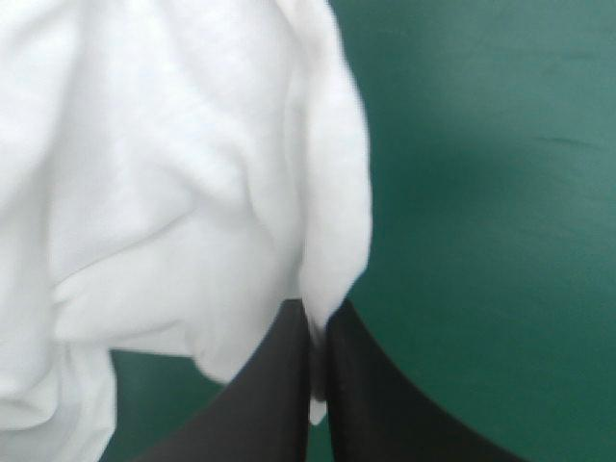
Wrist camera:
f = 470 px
how far apart pixel (117, 345) and pixel (592, 251)
(A) 160 millimetres (B) 332 millimetres (C) 1437 millimetres (D) 691 millimetres
(A)
Pixel (117, 345): how much farther than pixel (92, 93)?
(A) 35 millimetres (B) 17 millimetres
(A)
Give the range difference of pixel (592, 251) relative to pixel (384, 423).
(A) 142 millimetres (B) 35 millimetres (C) 71 millimetres
(C)
Give me the depth of pixel (60, 31).
(A) 131 millimetres (B) 69 millimetres
(A)
Does pixel (263, 124) appear closer to the camera than pixel (586, 387) in this picture?
(A) Yes (B) No
(A)
